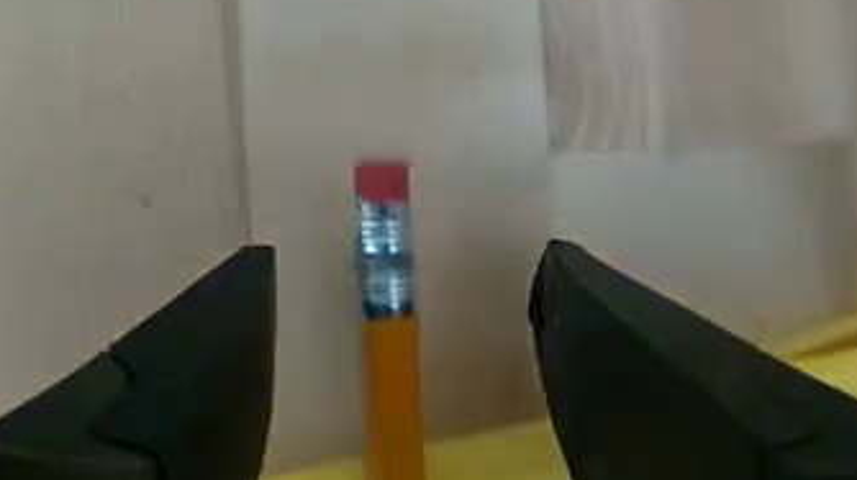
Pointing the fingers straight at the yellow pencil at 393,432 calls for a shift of 0.1cm to the left and 2.2cm down.
